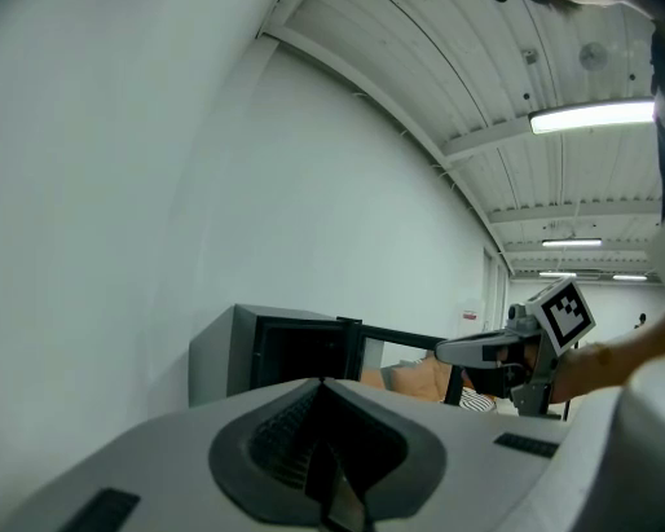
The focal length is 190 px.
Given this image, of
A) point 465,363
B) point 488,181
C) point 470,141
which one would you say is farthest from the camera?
point 488,181

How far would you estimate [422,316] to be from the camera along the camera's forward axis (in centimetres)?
170.3

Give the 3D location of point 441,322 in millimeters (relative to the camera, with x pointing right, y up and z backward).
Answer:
(1222, -610, -1975)

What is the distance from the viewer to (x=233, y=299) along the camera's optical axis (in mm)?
768

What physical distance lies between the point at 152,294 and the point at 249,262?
0.415 m

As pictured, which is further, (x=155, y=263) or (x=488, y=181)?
(x=488, y=181)

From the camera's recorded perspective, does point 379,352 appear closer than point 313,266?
Yes

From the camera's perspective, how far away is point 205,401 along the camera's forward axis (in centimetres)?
63.1

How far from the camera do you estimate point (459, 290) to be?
234.6cm

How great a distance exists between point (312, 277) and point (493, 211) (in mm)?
3681

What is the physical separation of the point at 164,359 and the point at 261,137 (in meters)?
1.098

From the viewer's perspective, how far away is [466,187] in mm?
2259

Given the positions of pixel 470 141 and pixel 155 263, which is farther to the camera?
pixel 470 141

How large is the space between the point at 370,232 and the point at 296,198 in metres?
0.561

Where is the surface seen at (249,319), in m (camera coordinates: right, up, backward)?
(-0.270, -0.170, -0.580)

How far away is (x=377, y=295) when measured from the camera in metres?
1.325

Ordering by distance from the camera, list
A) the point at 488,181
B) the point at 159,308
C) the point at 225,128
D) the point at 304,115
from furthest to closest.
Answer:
the point at 488,181 > the point at 304,115 > the point at 225,128 > the point at 159,308

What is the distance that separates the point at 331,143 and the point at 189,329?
1.294m

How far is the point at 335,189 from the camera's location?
1156 millimetres

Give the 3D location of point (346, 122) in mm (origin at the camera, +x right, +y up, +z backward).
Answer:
(111, 1046, -1269)

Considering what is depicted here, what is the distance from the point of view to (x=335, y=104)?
48.32 inches

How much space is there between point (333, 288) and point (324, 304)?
0.111 metres

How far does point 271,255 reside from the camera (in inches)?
35.03
